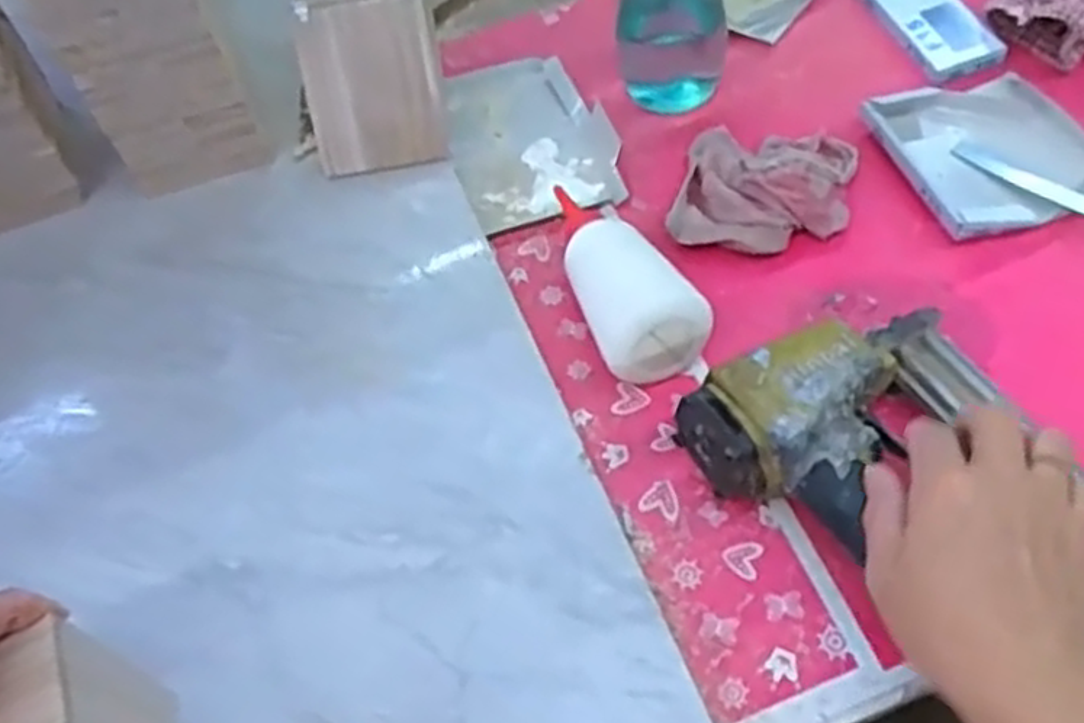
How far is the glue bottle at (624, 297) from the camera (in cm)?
60.2
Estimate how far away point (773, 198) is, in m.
0.632
